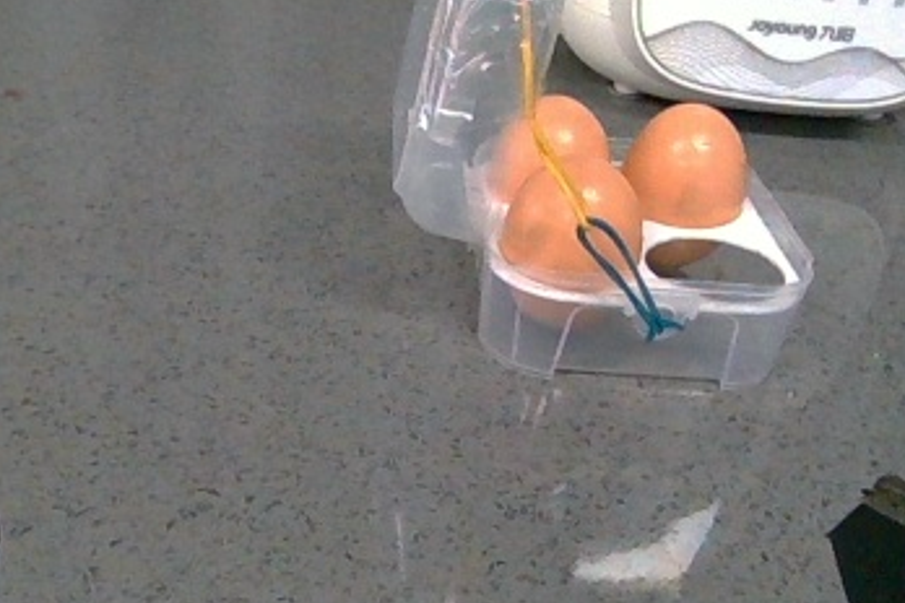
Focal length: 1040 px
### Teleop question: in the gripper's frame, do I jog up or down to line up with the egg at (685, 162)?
The gripper should go down.

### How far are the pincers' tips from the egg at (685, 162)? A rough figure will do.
It's 27 cm.

